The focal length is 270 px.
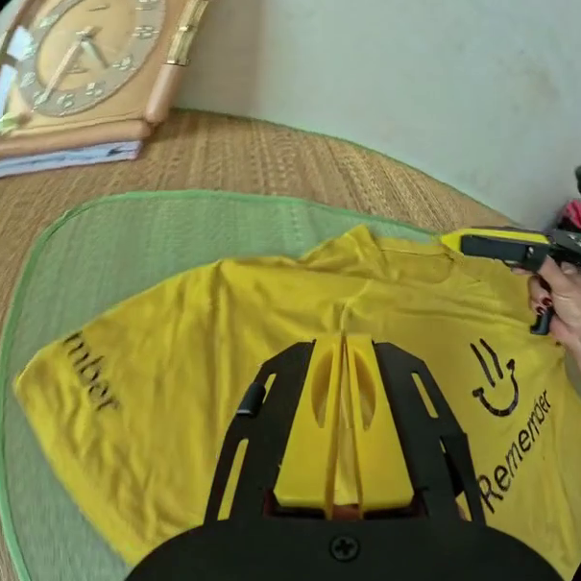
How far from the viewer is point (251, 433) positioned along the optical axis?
73 mm

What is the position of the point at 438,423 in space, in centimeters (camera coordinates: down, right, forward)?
(3.9, 4.4, 6.6)

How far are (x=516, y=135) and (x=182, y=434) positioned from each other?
3.028 feet

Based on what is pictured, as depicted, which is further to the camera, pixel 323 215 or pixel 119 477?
pixel 323 215

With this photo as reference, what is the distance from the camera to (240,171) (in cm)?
35.9

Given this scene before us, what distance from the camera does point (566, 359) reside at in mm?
376

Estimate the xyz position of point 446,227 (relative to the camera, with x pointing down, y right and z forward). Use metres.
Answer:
(-0.135, 0.293, 0.466)

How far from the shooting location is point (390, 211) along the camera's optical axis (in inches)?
16.40

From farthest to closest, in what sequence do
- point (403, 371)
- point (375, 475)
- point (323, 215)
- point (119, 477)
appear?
point (323, 215) > point (119, 477) > point (403, 371) > point (375, 475)

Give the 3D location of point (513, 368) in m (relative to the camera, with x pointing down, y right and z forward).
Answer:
(0.101, 0.320, 0.290)

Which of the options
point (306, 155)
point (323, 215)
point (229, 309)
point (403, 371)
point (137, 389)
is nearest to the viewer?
point (403, 371)

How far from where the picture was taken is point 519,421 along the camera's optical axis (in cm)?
23.3

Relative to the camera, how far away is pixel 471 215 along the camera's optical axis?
57.1cm

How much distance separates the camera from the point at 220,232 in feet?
0.921

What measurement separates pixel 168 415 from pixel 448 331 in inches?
11.91

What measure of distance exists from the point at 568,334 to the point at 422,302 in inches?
6.70

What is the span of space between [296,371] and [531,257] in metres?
0.227

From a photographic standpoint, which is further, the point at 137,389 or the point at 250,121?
the point at 250,121

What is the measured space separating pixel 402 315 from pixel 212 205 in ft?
0.803

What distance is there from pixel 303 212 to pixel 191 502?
0.313 m

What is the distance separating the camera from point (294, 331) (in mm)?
229

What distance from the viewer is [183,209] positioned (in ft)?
0.943

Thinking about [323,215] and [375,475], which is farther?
[323,215]
